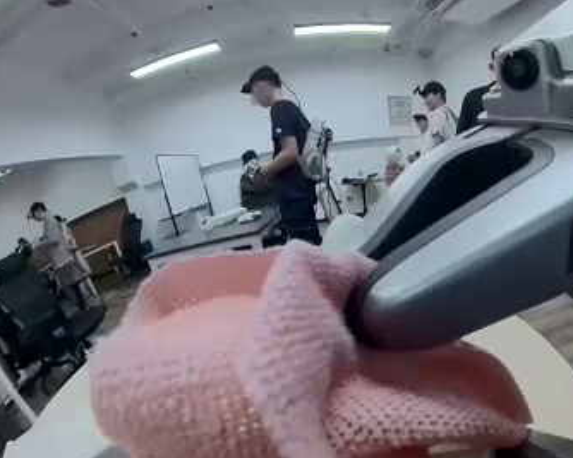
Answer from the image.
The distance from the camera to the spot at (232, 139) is 4.83 metres.
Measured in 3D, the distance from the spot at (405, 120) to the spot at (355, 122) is 0.93 metres.
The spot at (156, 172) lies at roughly 5.00 metres from the camera.
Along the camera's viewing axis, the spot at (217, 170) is 5.01 metres out.
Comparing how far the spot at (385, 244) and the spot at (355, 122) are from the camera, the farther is the spot at (355, 122).
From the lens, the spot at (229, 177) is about 5.02 metres away.
